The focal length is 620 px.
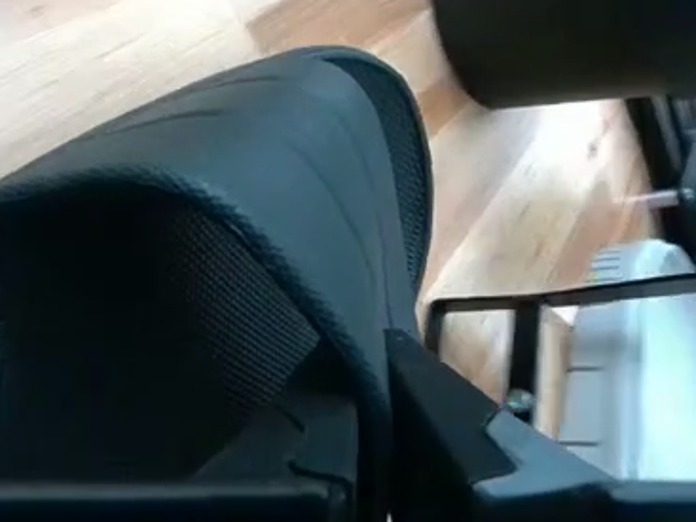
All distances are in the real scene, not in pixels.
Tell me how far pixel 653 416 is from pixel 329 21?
6.72 inches

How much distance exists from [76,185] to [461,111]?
0.227 meters

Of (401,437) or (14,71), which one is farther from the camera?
(14,71)

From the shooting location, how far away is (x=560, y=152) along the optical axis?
35.2cm

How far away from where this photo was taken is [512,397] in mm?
199

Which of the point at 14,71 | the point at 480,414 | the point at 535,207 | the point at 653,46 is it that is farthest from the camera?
the point at 535,207

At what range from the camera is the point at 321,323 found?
0.078 meters

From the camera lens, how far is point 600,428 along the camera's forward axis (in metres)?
0.191

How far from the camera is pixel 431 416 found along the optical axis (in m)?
0.073

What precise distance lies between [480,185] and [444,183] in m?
0.030

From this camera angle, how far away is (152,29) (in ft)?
0.533

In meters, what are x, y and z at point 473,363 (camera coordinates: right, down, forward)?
(0.050, 0.041, 0.251)

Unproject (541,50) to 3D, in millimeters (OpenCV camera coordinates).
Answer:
(76, -83, 243)

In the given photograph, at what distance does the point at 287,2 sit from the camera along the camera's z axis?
0.203 metres

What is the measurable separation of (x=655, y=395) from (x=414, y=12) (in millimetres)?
175

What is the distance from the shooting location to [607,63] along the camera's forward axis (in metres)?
0.234

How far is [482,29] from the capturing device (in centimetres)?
25.3

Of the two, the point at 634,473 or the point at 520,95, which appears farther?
the point at 520,95

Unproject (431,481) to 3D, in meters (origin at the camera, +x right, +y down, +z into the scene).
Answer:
(0.009, 0.025, 0.070)

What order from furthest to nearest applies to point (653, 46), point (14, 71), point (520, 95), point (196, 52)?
point (520, 95) > point (653, 46) > point (196, 52) > point (14, 71)

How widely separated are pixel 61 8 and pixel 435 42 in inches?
6.61

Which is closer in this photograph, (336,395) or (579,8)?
(336,395)
